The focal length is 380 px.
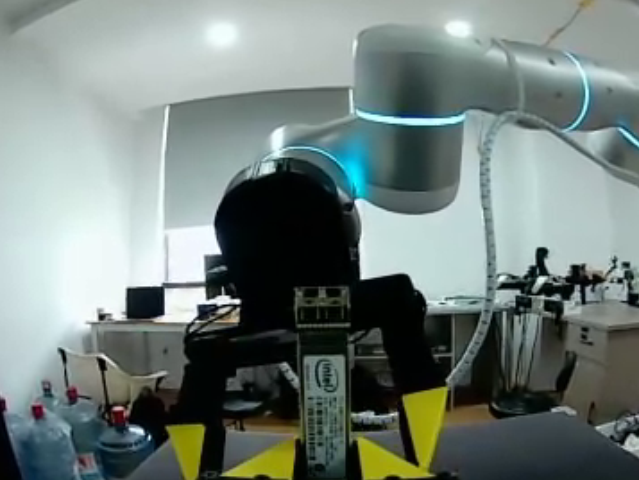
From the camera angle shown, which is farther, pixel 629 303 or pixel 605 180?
pixel 605 180

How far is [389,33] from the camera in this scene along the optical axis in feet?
0.873

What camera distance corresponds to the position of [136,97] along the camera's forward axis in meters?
2.829

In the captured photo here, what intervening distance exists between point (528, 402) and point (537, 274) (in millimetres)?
860

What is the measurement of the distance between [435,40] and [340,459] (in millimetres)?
290

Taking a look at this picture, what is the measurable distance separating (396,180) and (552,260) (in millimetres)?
2952

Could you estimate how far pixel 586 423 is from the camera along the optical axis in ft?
1.455

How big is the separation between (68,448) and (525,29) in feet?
11.309

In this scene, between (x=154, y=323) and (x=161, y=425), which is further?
(x=154, y=323)

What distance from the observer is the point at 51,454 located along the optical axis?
3.673 ft

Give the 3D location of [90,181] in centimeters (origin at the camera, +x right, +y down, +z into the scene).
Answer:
(-173.1, -50.5, 247.6)

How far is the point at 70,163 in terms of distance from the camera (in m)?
2.225

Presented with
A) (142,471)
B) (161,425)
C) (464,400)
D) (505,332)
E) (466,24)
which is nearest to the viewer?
(142,471)

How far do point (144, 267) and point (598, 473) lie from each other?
3287mm

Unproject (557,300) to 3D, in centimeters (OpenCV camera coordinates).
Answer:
(132.4, 28.8, 177.7)

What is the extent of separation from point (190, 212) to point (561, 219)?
308.9 centimetres

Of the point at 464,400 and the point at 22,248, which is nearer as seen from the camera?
the point at 22,248

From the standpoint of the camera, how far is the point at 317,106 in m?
3.022

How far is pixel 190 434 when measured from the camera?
0.146 meters

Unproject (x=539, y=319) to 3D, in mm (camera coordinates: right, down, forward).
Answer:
(1338, 440, 1969)

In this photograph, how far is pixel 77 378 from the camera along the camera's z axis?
5.505ft

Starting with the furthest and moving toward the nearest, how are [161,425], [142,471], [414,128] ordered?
[161,425] → [142,471] → [414,128]

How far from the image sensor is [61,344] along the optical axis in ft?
6.527
